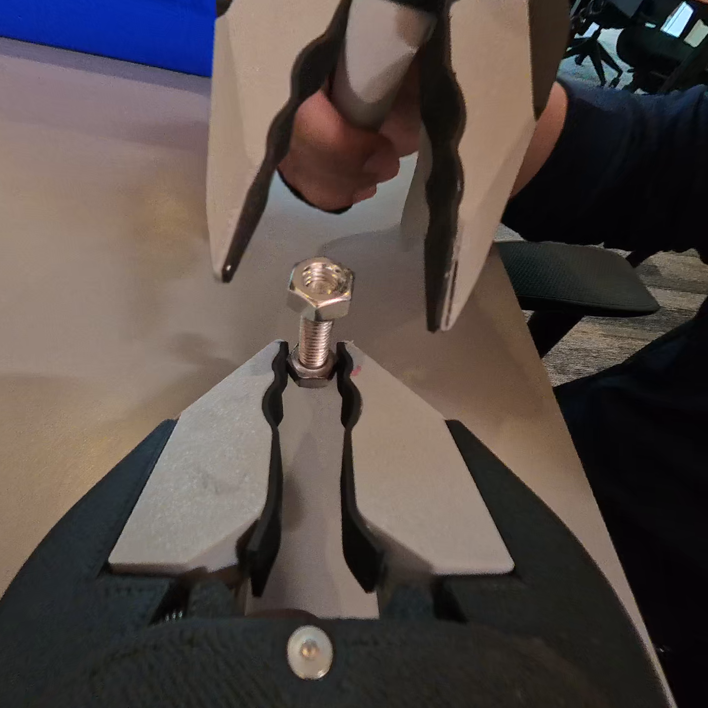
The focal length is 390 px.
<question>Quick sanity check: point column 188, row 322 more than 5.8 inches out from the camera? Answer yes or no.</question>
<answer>yes</answer>
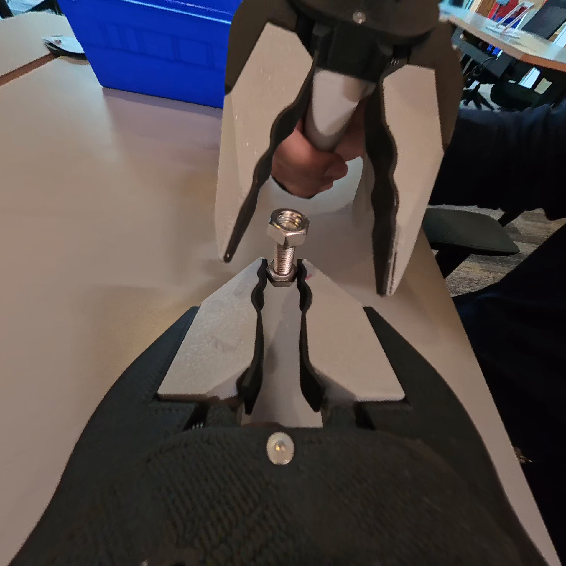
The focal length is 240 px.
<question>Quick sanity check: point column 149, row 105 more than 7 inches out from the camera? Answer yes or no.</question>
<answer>yes</answer>
